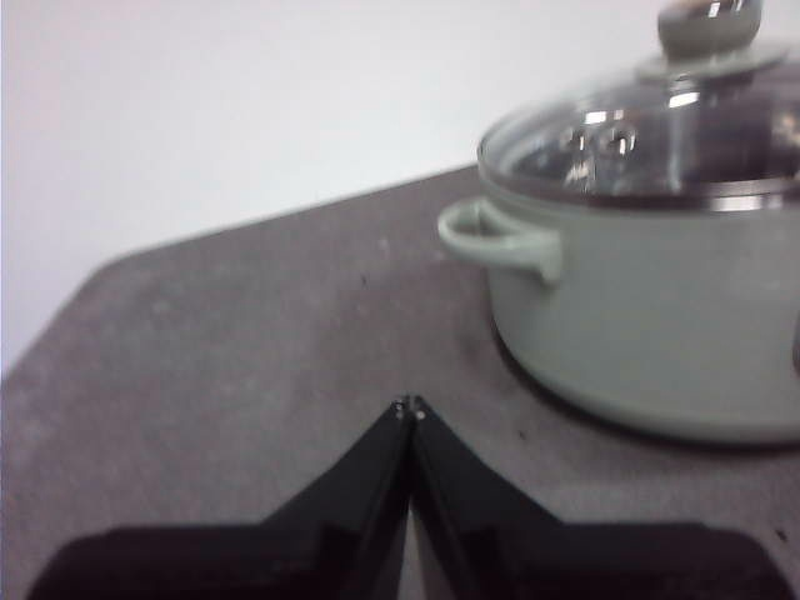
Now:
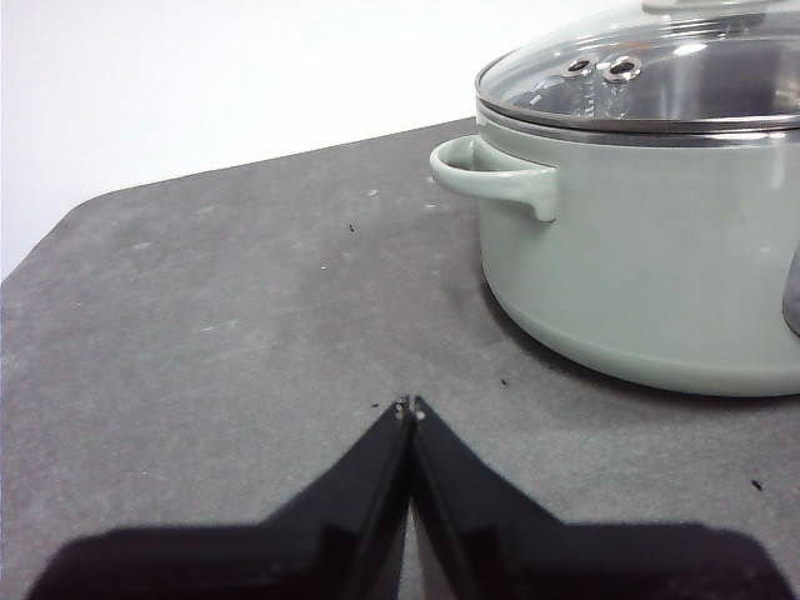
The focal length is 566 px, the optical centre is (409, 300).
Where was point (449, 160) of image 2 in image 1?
[456, 222]
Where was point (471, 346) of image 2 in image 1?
[487, 399]
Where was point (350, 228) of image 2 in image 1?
[363, 280]
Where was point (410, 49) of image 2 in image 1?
[414, 103]
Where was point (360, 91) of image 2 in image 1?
[368, 146]
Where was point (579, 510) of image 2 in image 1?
hidden
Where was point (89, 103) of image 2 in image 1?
[109, 169]
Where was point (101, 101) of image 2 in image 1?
[120, 168]
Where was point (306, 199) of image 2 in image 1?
[319, 253]
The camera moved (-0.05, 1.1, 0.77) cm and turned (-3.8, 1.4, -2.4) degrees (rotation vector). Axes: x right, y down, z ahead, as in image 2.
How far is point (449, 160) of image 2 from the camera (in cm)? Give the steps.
In image 1: (456, 222)
Lens distortion: small
Without the rotation = (456, 222) rotated by (3.8, -1.4, 2.4) degrees = (447, 185)
Shift in y = 185 - 160 = 25 px
Pixels from centre = 185 - 300 = -115 px
Depth = (focal length * move down - pixels from centre * move ahead) / shift = (566 * 1.1 - (-115) * 0.77) / 25 = (622.6 - (-88.55)) / 25 = 711.15 / 25 = 28.4 cm
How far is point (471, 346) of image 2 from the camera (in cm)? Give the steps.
In image 1: (487, 399)
Lens distortion: small
Without the rotation = (487, 399) rotated by (3.8, -1.4, 2.4) degrees = (469, 363)
Shift in y = 363 - 346 = 17 px
Pixels from centre = 363 - 300 = 63 px
Depth = (focal length * move down - pixels from centre * move ahead) / shift = (566 * 1.1 - 63 * 0.77) / 17 = (622.6 - 48.51) / 17 = 574.09 / 17 = 33.8 cm
